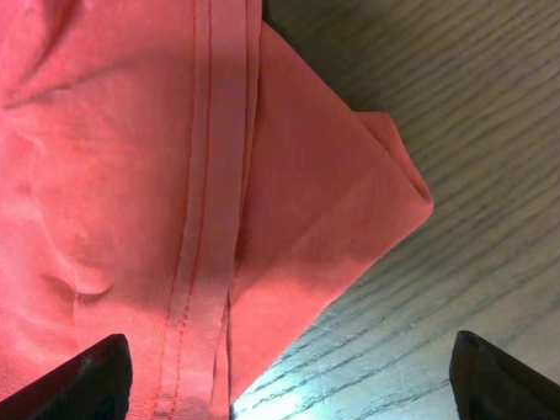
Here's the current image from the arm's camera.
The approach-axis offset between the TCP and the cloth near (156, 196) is 7.1 centimetres.
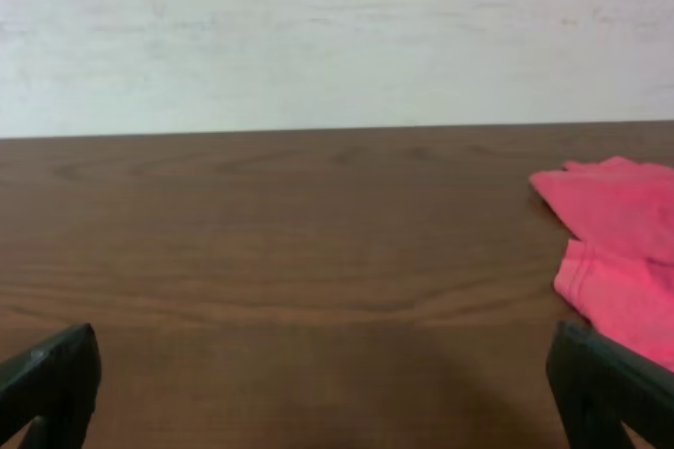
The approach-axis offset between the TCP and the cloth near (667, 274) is 20.4 centimetres.
